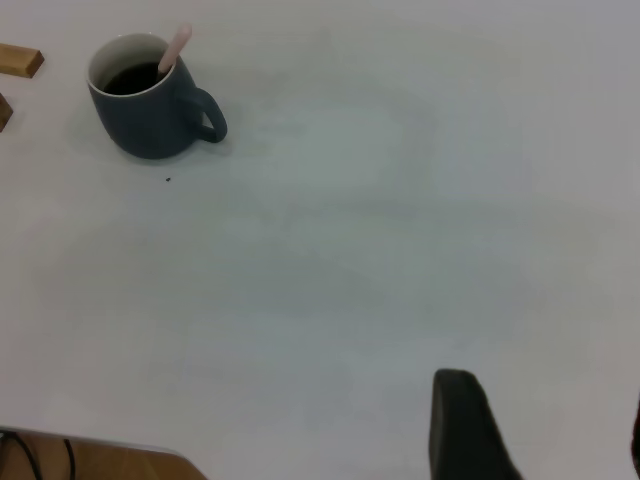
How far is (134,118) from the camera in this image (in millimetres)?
473

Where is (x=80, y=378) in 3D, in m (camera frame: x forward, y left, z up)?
(0.437, 0.167, -0.095)

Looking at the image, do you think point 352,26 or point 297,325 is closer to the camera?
point 297,325

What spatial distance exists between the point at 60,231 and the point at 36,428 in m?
0.157

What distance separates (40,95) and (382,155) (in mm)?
319

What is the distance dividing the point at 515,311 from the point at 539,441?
0.304 feet

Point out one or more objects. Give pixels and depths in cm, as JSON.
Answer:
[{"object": "cup", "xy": [150, 125], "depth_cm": 48.3}]

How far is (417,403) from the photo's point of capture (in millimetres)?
422

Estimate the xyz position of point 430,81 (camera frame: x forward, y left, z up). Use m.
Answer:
(0.559, -0.106, 0.150)

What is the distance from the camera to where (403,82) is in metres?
0.560

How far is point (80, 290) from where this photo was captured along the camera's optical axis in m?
0.470

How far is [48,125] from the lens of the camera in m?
0.548

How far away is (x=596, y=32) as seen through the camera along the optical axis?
1.912ft

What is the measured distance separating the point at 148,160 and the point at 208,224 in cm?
8.6

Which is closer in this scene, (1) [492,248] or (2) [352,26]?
(1) [492,248]

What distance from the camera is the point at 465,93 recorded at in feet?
1.810

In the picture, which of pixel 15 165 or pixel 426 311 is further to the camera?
pixel 15 165

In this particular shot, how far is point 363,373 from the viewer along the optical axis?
1.420ft
